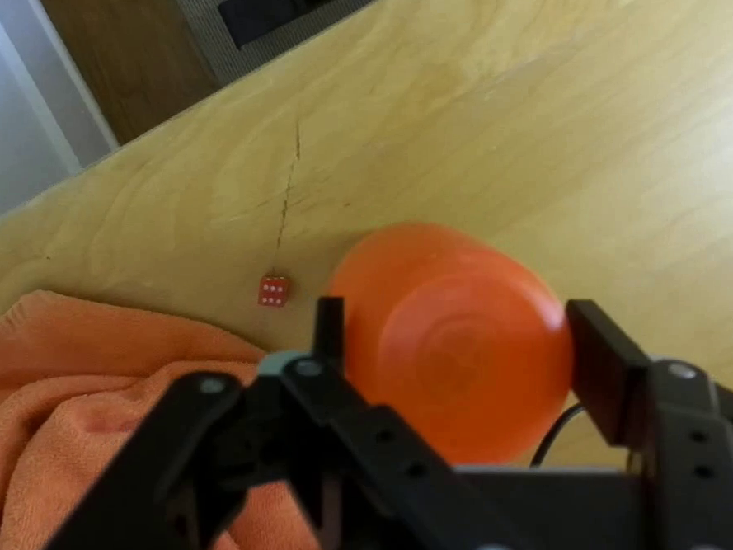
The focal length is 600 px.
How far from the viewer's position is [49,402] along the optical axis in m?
0.322

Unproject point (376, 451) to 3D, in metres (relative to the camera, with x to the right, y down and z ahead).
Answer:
(0.001, 0.026, 0.091)

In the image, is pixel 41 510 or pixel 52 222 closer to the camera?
pixel 41 510

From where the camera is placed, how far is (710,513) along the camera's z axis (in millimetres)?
79

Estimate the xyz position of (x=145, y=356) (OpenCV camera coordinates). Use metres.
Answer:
(-0.129, 0.047, 0.347)

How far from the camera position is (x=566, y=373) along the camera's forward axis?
0.532 ft

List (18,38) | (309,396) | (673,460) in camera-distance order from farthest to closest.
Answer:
(18,38), (309,396), (673,460)

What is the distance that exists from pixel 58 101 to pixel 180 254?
781 mm

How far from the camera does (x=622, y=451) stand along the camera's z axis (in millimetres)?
368

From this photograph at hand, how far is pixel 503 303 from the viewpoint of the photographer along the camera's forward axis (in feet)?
0.530

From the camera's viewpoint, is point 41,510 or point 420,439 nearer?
point 420,439

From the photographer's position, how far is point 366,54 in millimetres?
330

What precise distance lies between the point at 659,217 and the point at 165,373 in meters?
0.289

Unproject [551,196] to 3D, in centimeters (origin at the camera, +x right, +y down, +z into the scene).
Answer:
(10.3, -4.4, 34.2)

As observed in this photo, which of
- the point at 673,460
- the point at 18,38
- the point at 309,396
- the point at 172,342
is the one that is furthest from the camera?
the point at 18,38

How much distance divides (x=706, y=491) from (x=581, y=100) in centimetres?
28.6

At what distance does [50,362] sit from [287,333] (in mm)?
140

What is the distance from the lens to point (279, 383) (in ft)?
0.398

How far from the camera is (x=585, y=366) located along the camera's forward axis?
6.02 inches

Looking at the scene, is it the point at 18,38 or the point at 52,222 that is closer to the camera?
the point at 52,222

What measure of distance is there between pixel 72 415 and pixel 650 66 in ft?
1.167

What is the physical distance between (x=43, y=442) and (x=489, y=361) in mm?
247

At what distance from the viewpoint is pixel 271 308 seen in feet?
1.162
